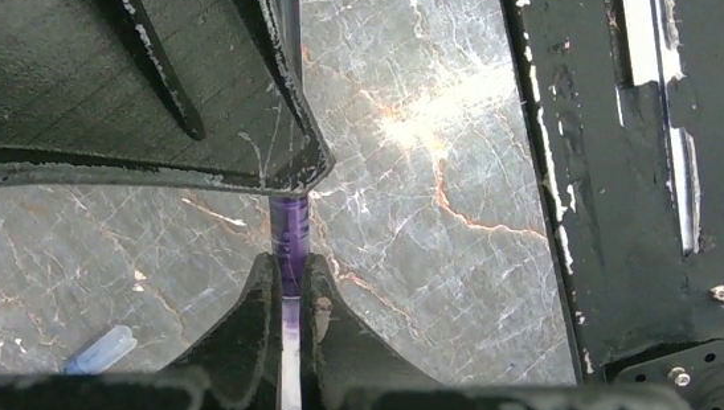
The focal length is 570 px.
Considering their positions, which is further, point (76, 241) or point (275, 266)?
point (76, 241)

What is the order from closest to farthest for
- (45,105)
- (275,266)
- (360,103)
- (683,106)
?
(45,105)
(275,266)
(360,103)
(683,106)

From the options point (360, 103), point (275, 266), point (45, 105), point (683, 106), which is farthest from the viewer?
point (683, 106)

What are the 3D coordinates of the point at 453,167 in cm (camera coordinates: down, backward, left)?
(-1.9, -29.1, -4.4)

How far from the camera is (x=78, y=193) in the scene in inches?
10.50

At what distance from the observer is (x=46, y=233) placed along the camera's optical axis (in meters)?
0.27

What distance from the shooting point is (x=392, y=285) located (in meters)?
0.31

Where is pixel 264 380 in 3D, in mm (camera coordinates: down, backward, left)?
(22, -72, 12)

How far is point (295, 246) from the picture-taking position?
0.14 m

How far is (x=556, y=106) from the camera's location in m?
0.29

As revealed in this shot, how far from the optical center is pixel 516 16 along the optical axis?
26.9cm

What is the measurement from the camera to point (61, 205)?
0.877 feet

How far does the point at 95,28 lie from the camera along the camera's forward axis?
8.5cm

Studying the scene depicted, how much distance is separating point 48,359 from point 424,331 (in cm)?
20.7

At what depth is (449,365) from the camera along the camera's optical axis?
1.096 ft

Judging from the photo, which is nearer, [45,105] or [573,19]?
[45,105]

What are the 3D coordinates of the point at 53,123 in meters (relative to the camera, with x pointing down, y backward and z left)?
(-0.013, -0.083, 0.048)

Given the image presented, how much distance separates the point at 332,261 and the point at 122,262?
4.27 inches

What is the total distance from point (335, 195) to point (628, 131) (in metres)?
0.15

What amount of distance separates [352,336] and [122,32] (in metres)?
0.06

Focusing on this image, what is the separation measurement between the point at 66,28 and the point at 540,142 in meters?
0.25

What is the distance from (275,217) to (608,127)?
0.21 metres

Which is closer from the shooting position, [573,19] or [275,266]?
[275,266]
